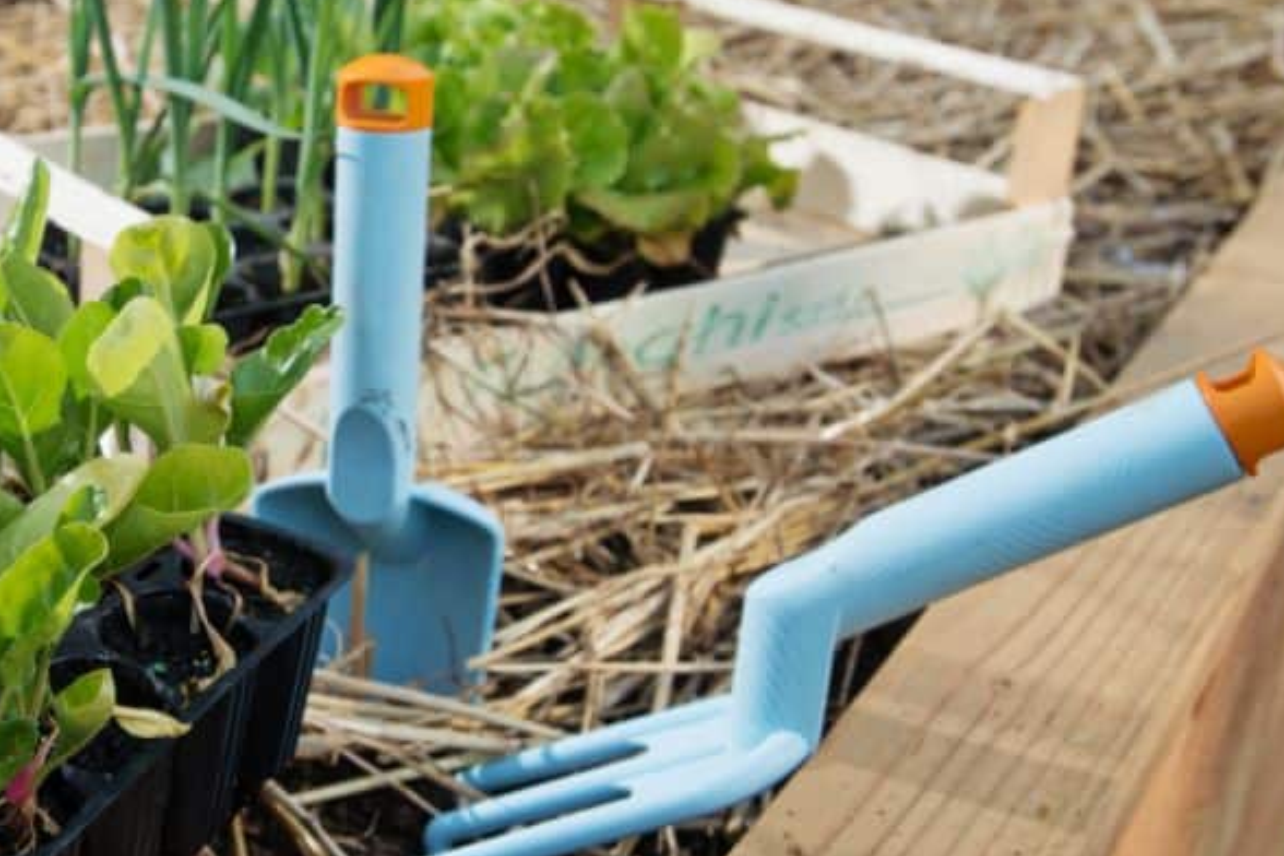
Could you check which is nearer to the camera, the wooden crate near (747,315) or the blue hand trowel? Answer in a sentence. It's the blue hand trowel.
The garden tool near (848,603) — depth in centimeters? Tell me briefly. Maybe 81.0 cm.
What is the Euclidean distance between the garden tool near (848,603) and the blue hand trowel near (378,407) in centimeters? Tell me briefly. Approximately 18.1 cm.
